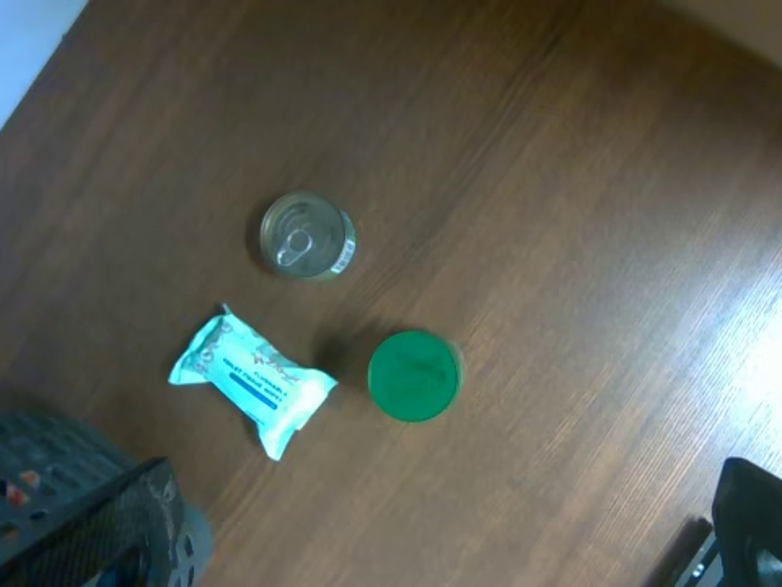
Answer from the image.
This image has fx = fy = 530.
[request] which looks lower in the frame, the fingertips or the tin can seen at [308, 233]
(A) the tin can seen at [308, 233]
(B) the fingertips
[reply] B
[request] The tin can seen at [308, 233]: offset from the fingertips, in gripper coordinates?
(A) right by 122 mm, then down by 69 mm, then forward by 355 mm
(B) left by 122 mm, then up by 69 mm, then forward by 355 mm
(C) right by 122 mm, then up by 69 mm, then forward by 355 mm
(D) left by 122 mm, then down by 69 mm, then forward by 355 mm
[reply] D
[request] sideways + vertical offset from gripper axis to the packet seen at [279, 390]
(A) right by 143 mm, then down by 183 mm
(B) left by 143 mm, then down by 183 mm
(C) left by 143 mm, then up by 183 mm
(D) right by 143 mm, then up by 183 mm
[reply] B
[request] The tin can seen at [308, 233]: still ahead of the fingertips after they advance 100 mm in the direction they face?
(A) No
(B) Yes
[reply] B
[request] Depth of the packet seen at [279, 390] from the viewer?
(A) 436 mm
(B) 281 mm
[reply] A
